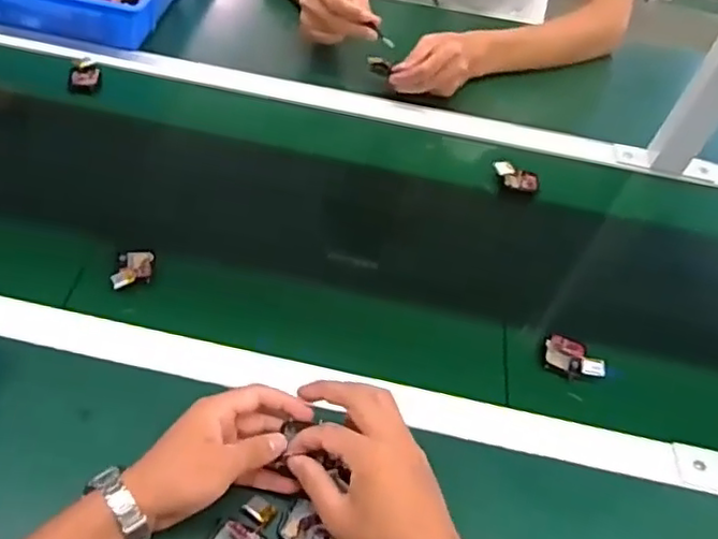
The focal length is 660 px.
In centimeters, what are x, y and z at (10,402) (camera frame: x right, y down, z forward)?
(-28.1, 10.6, 49.9)

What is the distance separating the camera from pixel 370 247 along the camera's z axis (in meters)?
0.902

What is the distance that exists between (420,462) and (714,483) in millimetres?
281

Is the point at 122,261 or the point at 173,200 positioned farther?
the point at 173,200

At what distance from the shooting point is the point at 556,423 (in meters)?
0.624

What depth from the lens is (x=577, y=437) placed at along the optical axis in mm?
611

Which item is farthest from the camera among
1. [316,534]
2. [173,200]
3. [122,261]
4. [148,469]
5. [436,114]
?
[436,114]

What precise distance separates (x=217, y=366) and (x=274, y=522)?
32.66 inches

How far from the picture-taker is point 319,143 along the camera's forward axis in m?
0.881

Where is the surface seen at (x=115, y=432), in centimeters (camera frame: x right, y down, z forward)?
(-21.5, 14.3, 55.3)

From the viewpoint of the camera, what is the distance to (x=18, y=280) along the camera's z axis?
67.7 centimetres

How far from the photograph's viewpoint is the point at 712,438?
0.596 meters

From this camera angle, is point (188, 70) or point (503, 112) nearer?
point (188, 70)

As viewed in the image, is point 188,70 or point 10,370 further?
point 188,70

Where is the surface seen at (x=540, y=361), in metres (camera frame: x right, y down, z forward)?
(0.165, 0.087, 0.633)

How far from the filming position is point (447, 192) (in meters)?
0.887

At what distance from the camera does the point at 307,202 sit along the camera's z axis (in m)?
0.884

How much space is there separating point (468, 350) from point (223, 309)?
0.779 feet

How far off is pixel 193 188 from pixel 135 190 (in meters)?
0.072

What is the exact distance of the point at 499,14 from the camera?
116.4cm

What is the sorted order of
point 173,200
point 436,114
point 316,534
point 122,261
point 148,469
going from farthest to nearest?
point 436,114
point 173,200
point 122,261
point 316,534
point 148,469

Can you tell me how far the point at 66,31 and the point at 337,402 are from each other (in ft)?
2.234

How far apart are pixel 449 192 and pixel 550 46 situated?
26.6 centimetres
